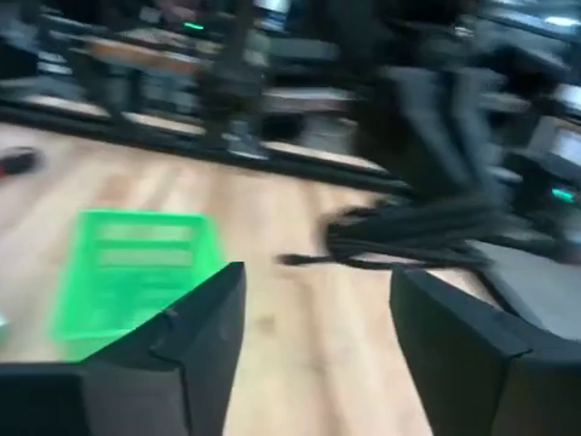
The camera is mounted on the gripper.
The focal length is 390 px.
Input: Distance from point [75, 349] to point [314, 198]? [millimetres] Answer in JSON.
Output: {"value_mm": 440}
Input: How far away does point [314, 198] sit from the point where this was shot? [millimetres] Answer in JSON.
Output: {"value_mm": 624}
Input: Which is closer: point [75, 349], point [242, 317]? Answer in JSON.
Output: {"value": "point [242, 317]"}
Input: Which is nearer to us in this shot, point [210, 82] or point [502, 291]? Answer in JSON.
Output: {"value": "point [502, 291]"}
